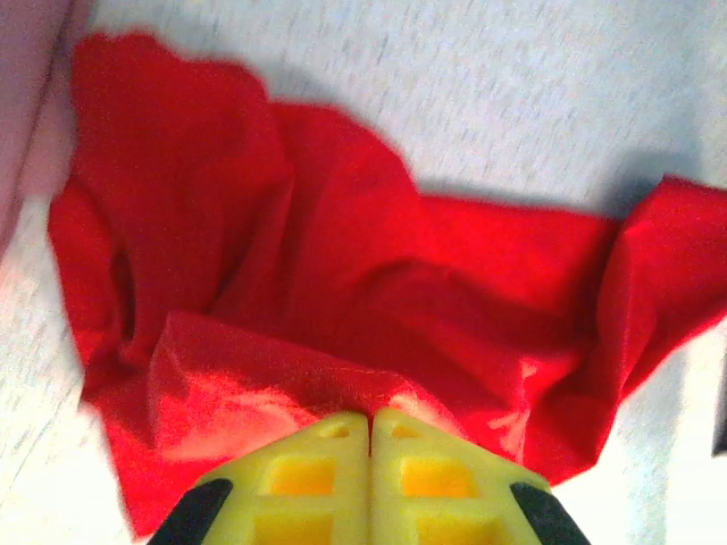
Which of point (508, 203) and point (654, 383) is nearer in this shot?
point (508, 203)

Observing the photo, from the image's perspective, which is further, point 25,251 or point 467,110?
point 467,110

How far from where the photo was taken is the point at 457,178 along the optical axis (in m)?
0.297

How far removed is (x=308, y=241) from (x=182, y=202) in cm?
6.4

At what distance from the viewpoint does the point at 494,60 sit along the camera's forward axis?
30.4 centimetres

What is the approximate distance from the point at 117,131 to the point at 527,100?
269 millimetres

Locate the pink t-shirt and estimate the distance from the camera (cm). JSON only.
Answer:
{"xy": [28, 91], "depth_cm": 16.8}

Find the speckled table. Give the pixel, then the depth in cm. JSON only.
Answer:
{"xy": [511, 91], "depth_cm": 31.3}

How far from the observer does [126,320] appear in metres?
0.201

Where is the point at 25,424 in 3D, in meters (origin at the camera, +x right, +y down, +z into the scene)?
(-0.154, 0.069, 0.199)

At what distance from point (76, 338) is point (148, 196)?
0.239 ft

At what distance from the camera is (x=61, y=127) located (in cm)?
18.5

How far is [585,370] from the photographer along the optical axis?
333 millimetres

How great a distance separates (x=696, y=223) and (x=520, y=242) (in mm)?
160

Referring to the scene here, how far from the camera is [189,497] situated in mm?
59

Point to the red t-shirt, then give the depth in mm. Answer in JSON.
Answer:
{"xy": [341, 284], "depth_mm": 245}

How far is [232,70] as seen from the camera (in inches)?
8.29

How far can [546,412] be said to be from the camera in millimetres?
337

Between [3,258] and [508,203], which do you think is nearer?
[3,258]

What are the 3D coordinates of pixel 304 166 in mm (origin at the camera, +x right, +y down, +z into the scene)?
(-30, -55, 229)
